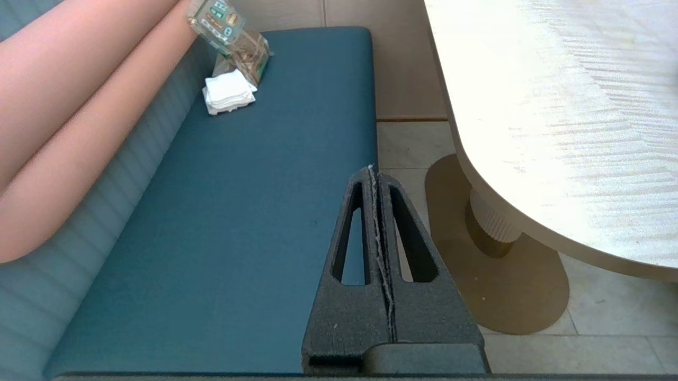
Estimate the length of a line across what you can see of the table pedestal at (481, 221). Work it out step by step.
Actual size ≈ 72.5 cm
Endpoints: (447, 156), (539, 330)
Size in the image = √((539 - 447)² + (330 - 156)²) = 197 px
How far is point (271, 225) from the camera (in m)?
0.720
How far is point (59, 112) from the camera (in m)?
0.557
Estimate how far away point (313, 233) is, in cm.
70.0
